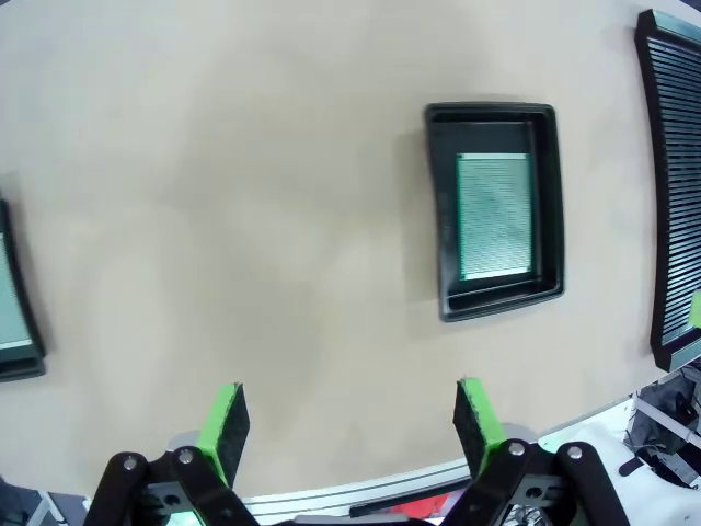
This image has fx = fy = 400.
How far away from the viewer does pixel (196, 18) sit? I'd estimate 28.4cm.
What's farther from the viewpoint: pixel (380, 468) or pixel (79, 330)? Farther: pixel (380, 468)
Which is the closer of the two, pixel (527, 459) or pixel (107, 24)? Pixel (527, 459).
